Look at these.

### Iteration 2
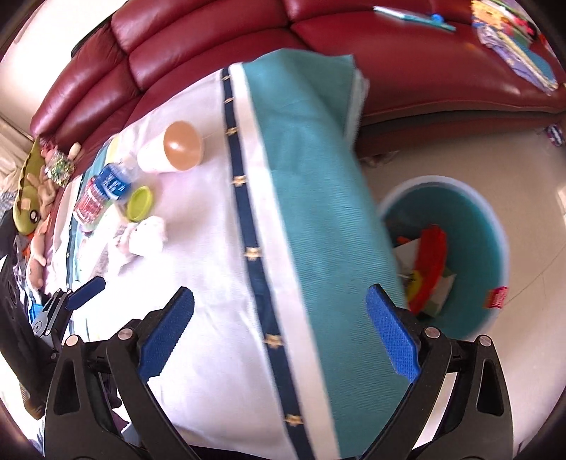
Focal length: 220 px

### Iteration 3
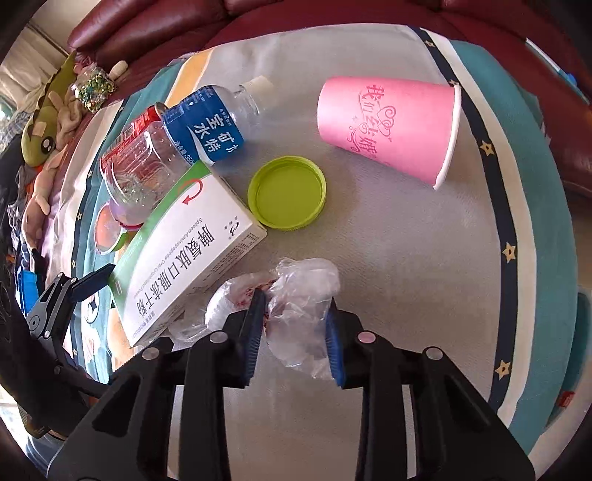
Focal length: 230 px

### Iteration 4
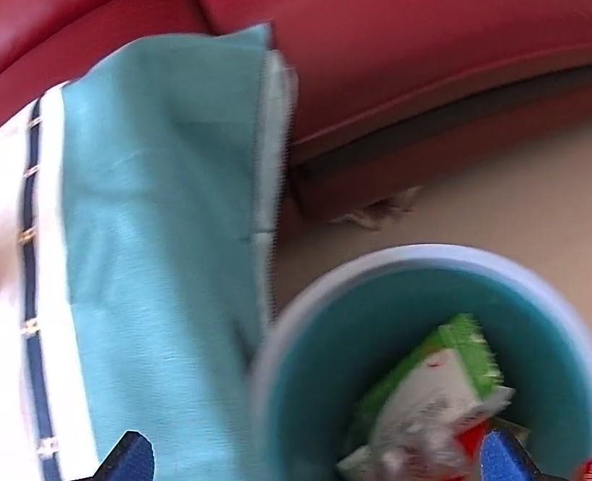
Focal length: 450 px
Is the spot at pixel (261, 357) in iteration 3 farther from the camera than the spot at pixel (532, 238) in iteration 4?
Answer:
no
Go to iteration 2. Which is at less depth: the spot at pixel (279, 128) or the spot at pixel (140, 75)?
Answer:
the spot at pixel (279, 128)
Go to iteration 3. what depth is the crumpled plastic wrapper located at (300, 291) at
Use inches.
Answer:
~4.3 inches
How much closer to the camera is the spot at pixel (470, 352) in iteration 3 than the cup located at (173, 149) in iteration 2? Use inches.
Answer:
5.4 inches
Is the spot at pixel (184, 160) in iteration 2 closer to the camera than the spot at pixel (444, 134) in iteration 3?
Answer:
no
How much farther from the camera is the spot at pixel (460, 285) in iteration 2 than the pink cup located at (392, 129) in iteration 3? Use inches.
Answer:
7.1 inches
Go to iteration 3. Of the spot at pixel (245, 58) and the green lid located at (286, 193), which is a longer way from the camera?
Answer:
the spot at pixel (245, 58)
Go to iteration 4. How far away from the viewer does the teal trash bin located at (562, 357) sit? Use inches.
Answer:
~9.7 inches
